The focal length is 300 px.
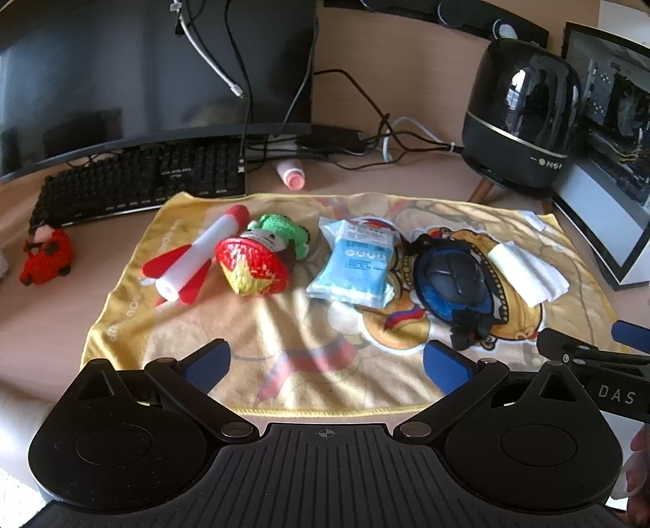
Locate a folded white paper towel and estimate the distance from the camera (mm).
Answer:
[528,271], 322 mm

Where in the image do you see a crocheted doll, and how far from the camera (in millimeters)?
[260, 255], 260 millimeters

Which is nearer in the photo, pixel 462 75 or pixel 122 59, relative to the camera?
pixel 122 59

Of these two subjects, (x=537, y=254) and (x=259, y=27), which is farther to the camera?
(x=537, y=254)

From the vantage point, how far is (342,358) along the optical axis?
0.262 meters

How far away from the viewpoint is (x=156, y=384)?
0.248ft

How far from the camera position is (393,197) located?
1.504 feet

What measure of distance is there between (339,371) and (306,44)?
0.408 metres

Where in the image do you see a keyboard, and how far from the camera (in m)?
[137,183], 0.398 m

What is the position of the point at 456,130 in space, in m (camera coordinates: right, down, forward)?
(0.284, -0.296, 0.573)

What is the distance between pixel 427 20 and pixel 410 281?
49.1 centimetres

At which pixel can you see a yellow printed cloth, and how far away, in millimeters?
[285,325], 282 millimeters

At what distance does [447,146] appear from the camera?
54.4cm

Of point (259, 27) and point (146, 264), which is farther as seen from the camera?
point (259, 27)

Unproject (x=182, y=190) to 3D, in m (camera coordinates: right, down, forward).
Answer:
(-0.213, -0.112, 0.404)

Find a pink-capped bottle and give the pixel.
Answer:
(292, 174)

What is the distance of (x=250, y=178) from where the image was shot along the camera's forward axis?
0.474m

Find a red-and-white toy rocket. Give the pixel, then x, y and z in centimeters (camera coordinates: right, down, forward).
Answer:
(198,260), at (-13.3, -0.6, 29.8)

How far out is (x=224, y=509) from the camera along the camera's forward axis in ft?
0.118

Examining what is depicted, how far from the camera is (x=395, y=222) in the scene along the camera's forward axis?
16.18 inches

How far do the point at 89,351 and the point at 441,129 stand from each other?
71.0 centimetres

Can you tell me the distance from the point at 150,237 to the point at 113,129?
217 millimetres

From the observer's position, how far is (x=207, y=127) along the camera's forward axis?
39.9cm
